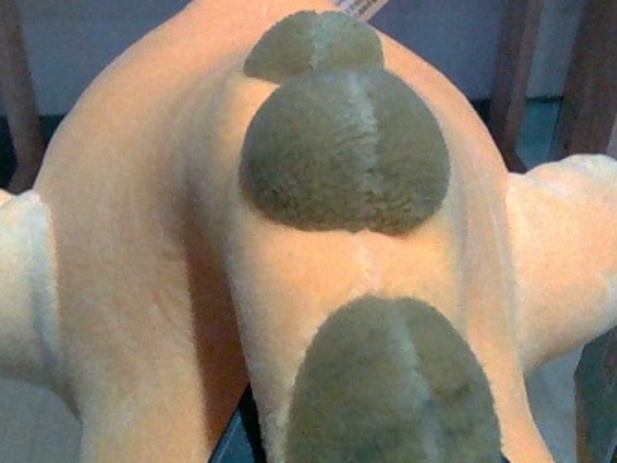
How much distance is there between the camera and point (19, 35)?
0.975 m

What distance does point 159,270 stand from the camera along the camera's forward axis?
12.1 cm

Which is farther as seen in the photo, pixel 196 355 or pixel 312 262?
pixel 196 355

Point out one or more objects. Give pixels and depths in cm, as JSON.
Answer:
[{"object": "plush toy", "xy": [232, 209], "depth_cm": 8.0}]

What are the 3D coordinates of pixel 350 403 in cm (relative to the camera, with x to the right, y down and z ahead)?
(0.4, 1.4, 6.5)

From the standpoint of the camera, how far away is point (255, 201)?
7.7cm

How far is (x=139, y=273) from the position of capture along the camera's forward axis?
0.408 feet

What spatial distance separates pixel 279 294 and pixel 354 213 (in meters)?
0.011

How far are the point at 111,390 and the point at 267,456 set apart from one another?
0.064 meters

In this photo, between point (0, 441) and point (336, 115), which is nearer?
point (336, 115)

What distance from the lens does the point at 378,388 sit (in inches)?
2.51

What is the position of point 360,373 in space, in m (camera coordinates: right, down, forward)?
(0.004, 0.012, 0.065)

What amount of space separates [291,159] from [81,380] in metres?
0.082

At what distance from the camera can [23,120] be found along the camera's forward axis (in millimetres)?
1037

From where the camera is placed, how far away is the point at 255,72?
9.6 centimetres

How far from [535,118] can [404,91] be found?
1088mm

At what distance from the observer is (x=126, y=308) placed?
12.7 centimetres

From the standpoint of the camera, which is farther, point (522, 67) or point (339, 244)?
point (522, 67)
